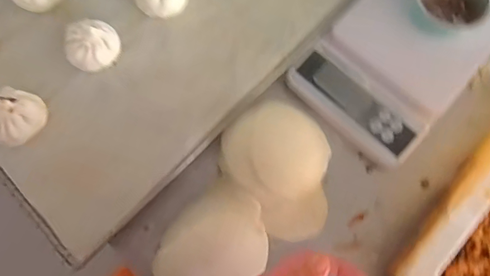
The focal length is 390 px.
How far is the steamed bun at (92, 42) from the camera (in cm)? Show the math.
Endpoints: (64, 45), (121, 45)
Physical size ≈ 5.9 cm
Size in the image = 121 − 64 = 57 px
Depth = focal length × physical size / size in the image = 390 × 5.9 / 57 = 40.4 cm
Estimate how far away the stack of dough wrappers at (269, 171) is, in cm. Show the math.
Endpoints: (275, 100), (275, 238)
Physical size ≈ 14.0 cm
Size in the image = 238 − 100 = 138 px
Depth = focal length × physical size / size in the image = 390 × 14.0 / 138 = 39.6 cm
